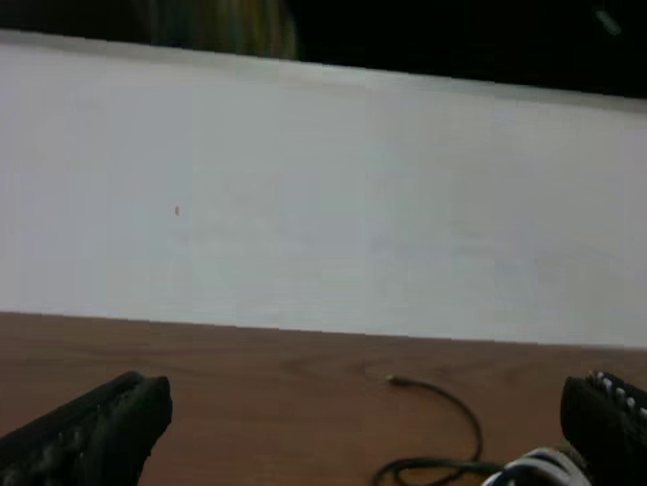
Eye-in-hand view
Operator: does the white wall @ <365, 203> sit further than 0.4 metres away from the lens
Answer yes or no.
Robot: yes
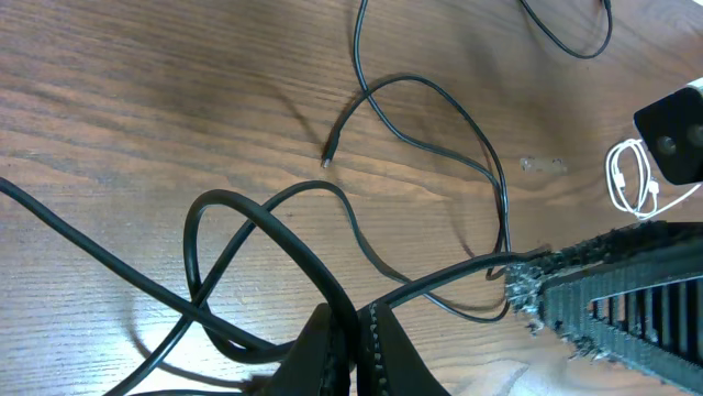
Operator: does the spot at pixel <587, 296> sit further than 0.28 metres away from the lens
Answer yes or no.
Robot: no
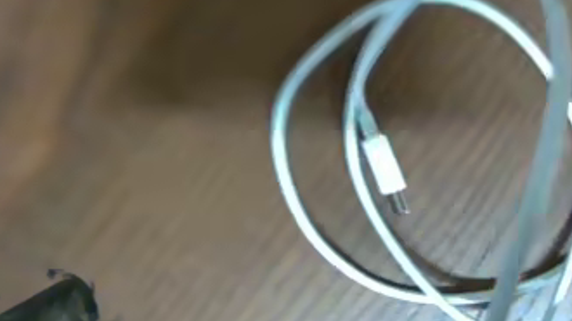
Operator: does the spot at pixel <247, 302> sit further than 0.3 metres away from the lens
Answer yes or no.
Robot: no
